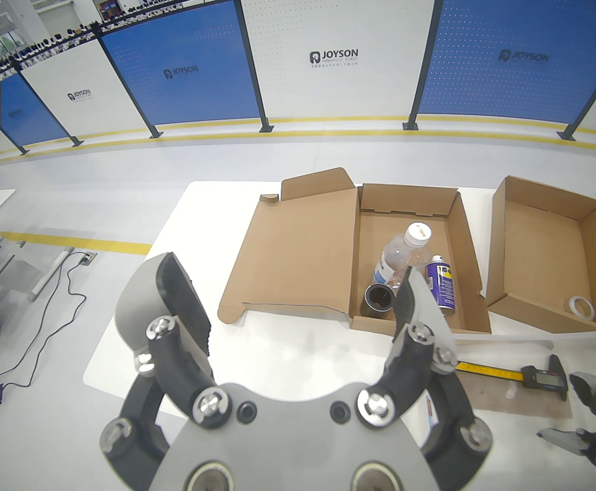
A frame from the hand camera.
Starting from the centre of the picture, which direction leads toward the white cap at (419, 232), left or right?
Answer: Right.
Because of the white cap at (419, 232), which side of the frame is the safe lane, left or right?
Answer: Left.
